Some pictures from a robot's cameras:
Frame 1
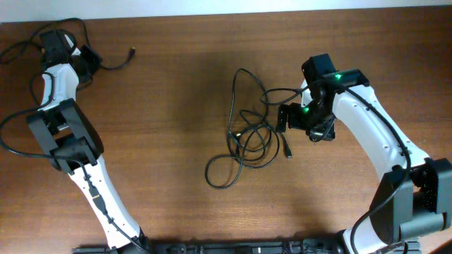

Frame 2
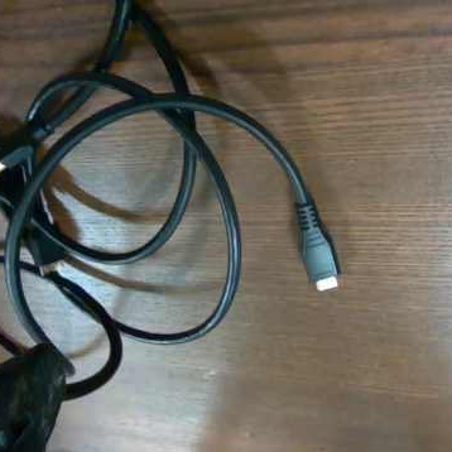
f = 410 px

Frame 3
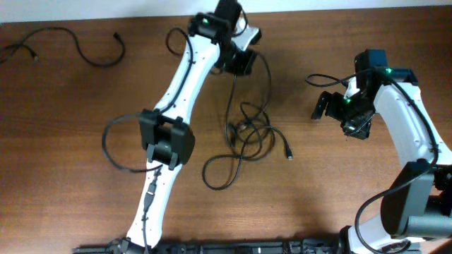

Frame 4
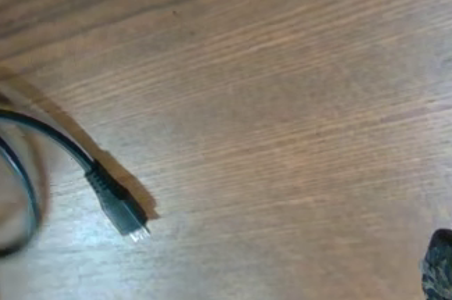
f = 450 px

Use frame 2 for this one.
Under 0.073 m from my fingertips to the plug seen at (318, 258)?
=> Nope.
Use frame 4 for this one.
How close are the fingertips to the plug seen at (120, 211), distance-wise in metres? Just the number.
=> 0.143
